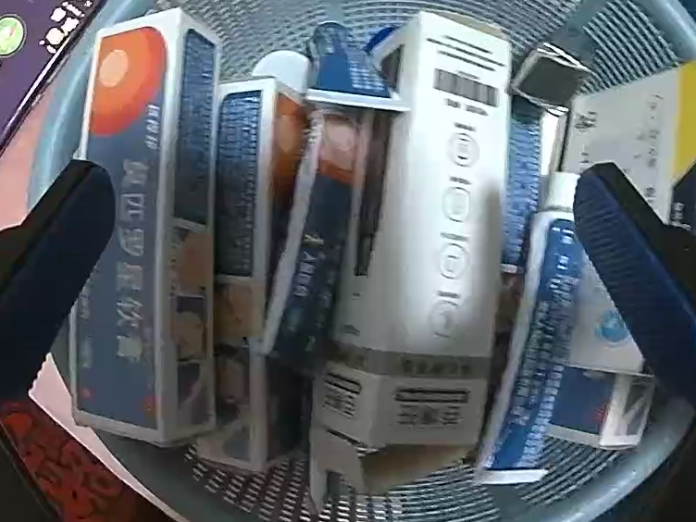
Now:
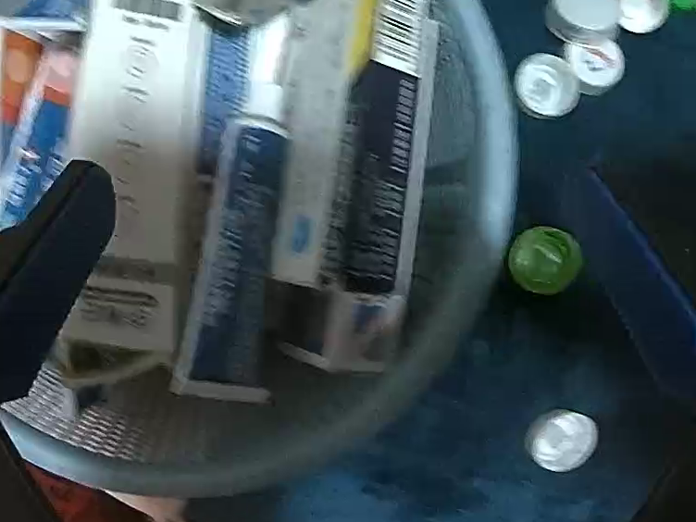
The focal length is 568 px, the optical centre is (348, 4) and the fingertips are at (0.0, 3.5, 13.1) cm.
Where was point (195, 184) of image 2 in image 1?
[500, 275]
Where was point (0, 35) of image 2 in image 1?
[270, 98]
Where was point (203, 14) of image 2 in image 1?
[516, 100]
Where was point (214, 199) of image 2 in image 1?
[524, 290]
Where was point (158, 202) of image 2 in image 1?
[479, 296]
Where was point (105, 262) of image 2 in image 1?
[423, 359]
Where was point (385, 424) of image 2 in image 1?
[630, 491]
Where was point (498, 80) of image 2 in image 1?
out of view
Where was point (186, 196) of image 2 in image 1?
[497, 288]
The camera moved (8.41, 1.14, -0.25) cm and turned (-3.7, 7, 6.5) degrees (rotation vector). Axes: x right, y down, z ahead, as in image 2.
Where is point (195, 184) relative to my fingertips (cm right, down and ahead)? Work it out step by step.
Match in image 1: (500, 275)
Lens distortion: too large to triangulate
Depth ≈ 16.5 cm
Right of the camera ≈ -4.7 cm
Down from the camera ≈ 5.6 cm
From the fingertips = (right, down, depth) - fingertips = (-4.7, 5.6, 16.5) - (0.0, 3.5, 13.1) = (-4.7, 2.1, 3.4) cm
Between the fingers? no
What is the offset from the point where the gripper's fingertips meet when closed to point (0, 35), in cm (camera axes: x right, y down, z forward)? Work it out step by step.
Match in image 1: (270, 98)
Lens distortion: too large to triangulate
Depth ≈ 17.9 cm
Right of the camera ≈ -12.7 cm
Down from the camera ≈ 1.1 cm
From the fingertips = (right, down, depth) - fingertips = (-12.7, 1.1, 17.9) - (0.0, 3.5, 13.1) = (-12.7, -2.4, 4.8) cm
Between the fingers? no
